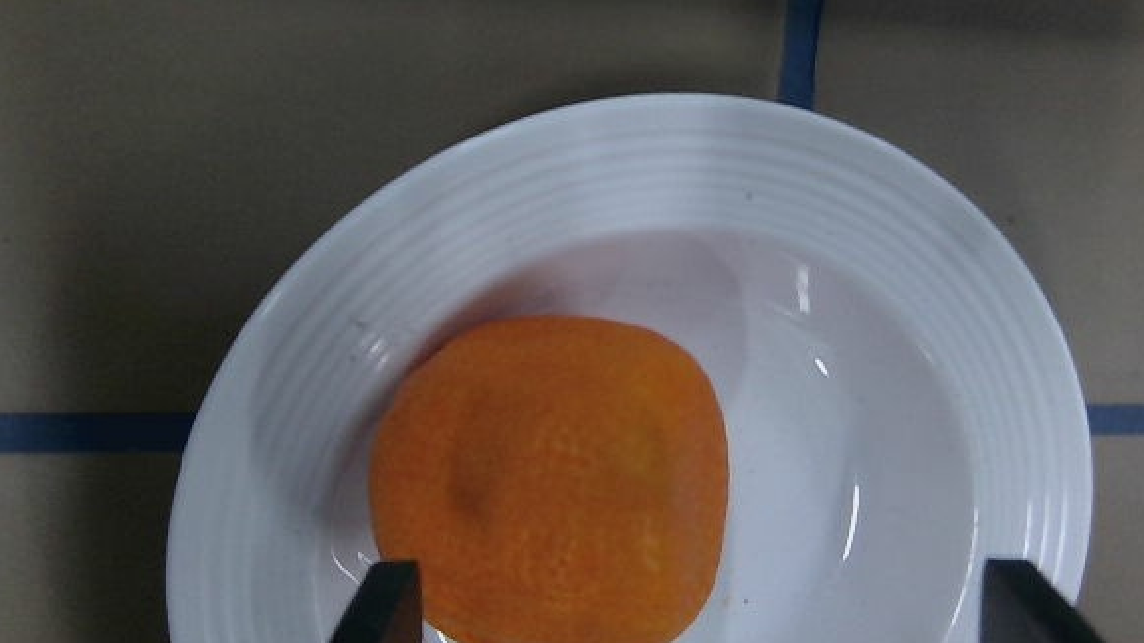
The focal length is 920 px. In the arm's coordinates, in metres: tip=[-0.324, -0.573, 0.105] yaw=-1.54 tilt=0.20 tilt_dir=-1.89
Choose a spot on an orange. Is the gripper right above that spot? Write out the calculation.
Orange: at (551, 463)
Where the gripper would land: (646, 493)
Offset right in the picture ≈ -0.020 m
Offset up in the picture ≈ 0.008 m
Picture right, in the arm's axes = (cos(yaw), sin(yaw)) = (cos(-1.54), sin(-1.54)) = (0.031, -1.000)
Picture up, in the arm's axes = (-sin(yaw), cos(yaw)) = (1.000, 0.031)
Move = offset right * picture right + offset up * picture up = -0.020 * (0.031, -1.000) + 0.008 * (1.000, 0.031) = (0.007, 0.020) m
New position = tip + move = (-0.324, -0.573) + (0.007, 0.020) = (-0.317, -0.553) m
Length of the move = sqrt(0.007^2 + 0.020^2) = 0.021 m
Lined up (within 0.02 m)? 0.021 >= 0.02, so no
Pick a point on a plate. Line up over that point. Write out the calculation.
Plate: at (877, 341)
Where the gripper would land: (646, 493)
Offset right in the picture ≈ 0.074 m
Offset up in the picture ≈ 0.019 m
Picture right, in the arm's axes = (cos(yaw), sin(yaw)) = (cos(-1.54), sin(-1.54)) = (0.031, -1.000)
Picture up, in the arm's axes = (-sin(yaw), cos(yaw)) = (1.000, 0.031)
Move = offset right * picture right + offset up * picture up = 0.074 * (0.031, -1.000) + 0.019 * (1.000, 0.031) = (0.021, -0.073) m
New position = tip + move = (-0.324, -0.573) + (0.021, -0.073) = (-0.303, -0.646) m
Length of the move = sqrt(0.021^2 + (-0.073)^2) = 0.076 m
Lined up before moving (within 0.02 m)? 0.076 >= 0.02, so no
